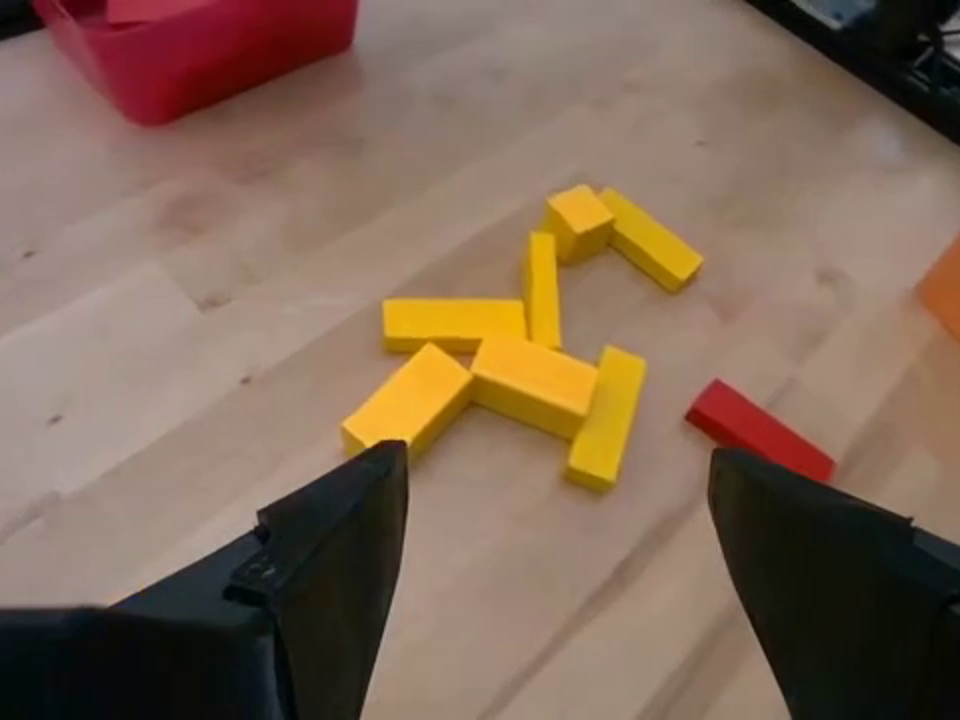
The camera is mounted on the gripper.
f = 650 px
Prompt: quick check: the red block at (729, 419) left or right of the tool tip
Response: Right

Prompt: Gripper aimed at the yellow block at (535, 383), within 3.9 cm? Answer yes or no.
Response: No

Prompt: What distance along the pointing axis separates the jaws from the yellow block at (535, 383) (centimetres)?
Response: ~19.6 cm

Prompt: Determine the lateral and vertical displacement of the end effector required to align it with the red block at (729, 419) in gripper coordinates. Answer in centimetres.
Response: Right 11.0 cm; down 8.6 cm

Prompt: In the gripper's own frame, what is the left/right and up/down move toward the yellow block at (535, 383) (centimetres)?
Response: Right 0.7 cm; down 5.9 cm

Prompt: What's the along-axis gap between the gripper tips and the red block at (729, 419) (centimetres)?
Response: ~21.3 cm

